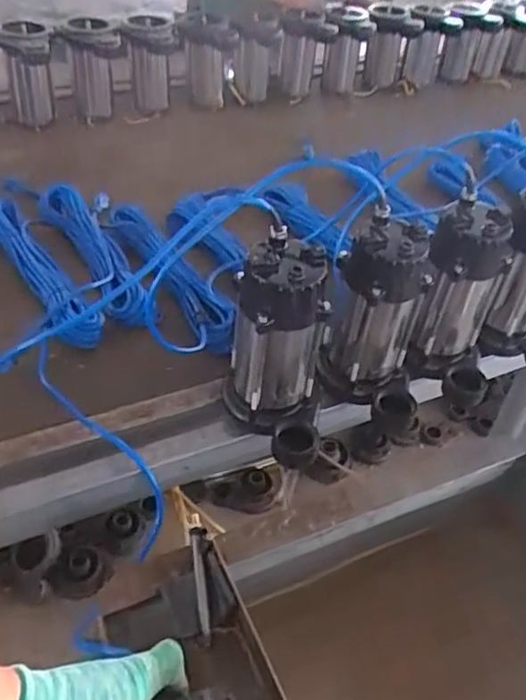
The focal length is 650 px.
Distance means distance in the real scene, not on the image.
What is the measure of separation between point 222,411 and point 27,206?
560 mm

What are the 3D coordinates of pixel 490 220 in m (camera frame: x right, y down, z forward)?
(0.276, -0.157, 0.773)

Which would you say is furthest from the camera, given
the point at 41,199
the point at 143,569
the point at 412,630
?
the point at 41,199

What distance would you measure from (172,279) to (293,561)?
1.381 feet

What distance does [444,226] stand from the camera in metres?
0.764

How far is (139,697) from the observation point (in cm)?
45.7

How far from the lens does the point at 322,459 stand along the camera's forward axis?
157.3 cm

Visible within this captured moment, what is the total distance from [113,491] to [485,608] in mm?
448

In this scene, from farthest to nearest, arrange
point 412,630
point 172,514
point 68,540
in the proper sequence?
point 68,540, point 172,514, point 412,630

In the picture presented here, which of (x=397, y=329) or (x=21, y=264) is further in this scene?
(x=21, y=264)

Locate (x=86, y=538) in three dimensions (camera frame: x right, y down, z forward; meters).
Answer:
(-0.399, 0.426, 1.472)

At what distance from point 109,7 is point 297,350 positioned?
1781mm

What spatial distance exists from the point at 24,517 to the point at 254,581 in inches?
10.16

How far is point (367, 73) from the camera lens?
1605 millimetres

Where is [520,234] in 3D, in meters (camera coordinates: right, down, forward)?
(0.329, -0.148, 0.817)

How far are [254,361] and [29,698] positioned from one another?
1.309 ft

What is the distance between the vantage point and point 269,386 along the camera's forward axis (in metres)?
0.760

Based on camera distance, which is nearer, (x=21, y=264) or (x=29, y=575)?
(x=21, y=264)

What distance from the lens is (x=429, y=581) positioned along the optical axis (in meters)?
0.751

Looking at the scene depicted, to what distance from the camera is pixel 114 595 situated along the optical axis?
651 mm

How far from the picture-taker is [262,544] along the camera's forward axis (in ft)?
2.290

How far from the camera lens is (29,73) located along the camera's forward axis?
1.260 m

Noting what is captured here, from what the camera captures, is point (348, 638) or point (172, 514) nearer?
point (348, 638)
